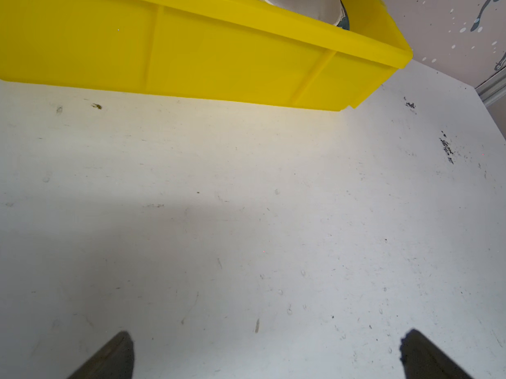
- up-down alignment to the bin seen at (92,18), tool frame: 0.098 meters up.
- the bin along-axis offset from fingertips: 0.127 meters.
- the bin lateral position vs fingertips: 0.100 meters to the left.
